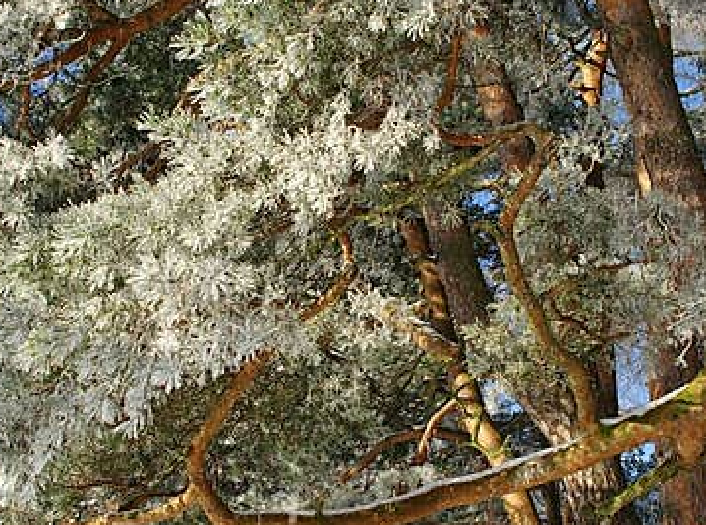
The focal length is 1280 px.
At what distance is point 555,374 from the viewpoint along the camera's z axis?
4788 millimetres

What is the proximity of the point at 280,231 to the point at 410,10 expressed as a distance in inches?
26.8

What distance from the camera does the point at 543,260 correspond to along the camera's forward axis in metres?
4.17

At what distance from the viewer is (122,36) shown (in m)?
5.45

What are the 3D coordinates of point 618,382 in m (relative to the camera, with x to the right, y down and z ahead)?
(1.31, 0.60, 6.41)

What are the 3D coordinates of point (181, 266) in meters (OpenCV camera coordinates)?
(-0.43, 0.01, 3.19)

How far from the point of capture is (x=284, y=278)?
3.46 meters

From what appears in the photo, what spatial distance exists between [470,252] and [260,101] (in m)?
3.07

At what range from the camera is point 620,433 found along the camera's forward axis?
373 centimetres

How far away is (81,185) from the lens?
177 inches

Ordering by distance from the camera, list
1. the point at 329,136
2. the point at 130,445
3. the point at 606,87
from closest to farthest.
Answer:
the point at 329,136 → the point at 130,445 → the point at 606,87

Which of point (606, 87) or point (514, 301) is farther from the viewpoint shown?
point (606, 87)

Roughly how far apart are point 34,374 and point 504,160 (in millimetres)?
2742

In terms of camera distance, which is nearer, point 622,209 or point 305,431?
point 622,209

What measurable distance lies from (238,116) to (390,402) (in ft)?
13.0

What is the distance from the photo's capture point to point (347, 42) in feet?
10.7

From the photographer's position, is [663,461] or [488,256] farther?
[488,256]

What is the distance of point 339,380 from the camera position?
621 cm

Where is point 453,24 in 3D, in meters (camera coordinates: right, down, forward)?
(0.25, -0.60, 3.30)

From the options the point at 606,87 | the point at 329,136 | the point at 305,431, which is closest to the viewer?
the point at 329,136

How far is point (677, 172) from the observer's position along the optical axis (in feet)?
16.0

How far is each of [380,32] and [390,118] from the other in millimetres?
212

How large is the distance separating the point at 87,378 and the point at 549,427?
2266mm
